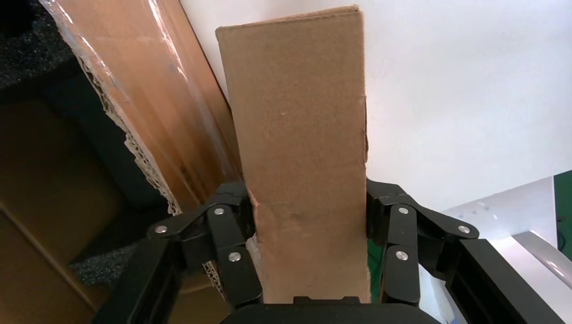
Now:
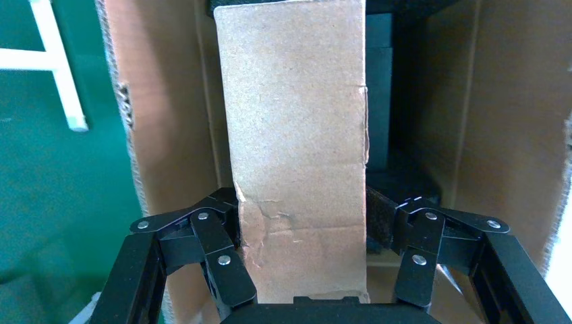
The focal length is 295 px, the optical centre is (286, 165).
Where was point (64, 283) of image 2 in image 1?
out of view
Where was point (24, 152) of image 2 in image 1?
out of view
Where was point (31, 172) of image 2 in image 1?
out of view
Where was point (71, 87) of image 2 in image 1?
out of view
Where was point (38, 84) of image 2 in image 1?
out of view
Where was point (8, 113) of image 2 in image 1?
out of view
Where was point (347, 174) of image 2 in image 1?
moved
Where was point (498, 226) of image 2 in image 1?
on the gripper
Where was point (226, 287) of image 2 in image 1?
on the gripper
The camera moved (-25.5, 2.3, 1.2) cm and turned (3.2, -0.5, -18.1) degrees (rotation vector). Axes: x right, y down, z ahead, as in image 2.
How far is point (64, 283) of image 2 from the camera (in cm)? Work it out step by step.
Same point in image 1: out of view, so can't triangulate
Depth ≈ 118.7 cm
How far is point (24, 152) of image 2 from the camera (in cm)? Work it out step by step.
Same point in image 1: out of view, so can't triangulate
Depth ≈ 94.3 cm
